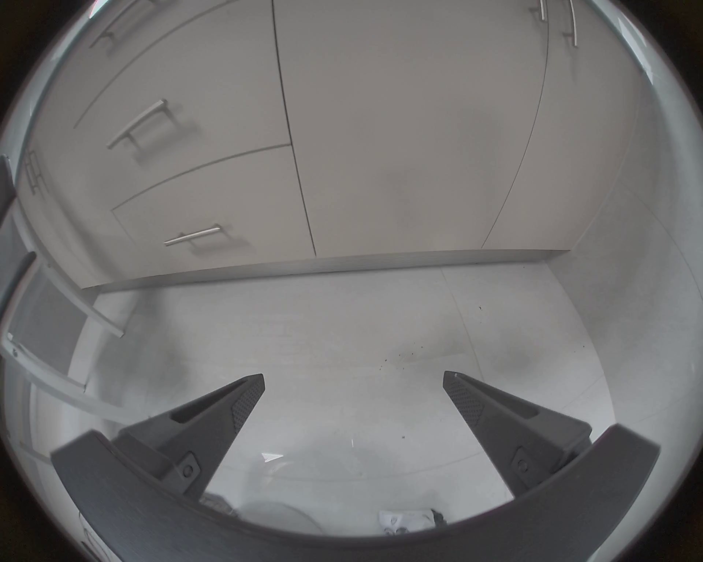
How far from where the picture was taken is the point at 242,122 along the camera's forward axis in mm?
184

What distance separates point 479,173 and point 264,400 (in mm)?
565

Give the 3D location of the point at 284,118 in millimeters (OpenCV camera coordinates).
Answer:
(-86, -209, 190)

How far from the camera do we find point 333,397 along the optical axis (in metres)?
0.320

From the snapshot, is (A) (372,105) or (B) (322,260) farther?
(B) (322,260)

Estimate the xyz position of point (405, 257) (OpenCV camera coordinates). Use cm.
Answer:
(14.3, -6.1, 48.1)

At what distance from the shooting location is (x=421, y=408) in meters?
0.299

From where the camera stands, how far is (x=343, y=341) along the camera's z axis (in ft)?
1.290

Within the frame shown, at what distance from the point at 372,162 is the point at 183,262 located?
47.2 centimetres

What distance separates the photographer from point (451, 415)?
283mm

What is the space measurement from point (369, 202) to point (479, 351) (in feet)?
1.261

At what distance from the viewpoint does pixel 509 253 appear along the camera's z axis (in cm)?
48.7

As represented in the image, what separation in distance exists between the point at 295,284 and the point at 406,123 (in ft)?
1.412

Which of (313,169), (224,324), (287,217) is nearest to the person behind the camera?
(313,169)

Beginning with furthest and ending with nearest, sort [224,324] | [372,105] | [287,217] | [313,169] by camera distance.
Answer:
[224,324]
[287,217]
[313,169]
[372,105]

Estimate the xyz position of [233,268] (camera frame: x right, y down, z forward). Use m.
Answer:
(-0.331, -0.035, 0.483)

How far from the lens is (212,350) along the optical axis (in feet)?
1.238

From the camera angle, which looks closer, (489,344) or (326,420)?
(326,420)

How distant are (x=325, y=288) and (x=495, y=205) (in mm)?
425

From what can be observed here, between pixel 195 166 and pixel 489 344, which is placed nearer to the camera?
pixel 195 166

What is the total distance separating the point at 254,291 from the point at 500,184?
0.612m

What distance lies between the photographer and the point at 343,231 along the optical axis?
344 mm

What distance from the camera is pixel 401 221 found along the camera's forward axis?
33.1cm
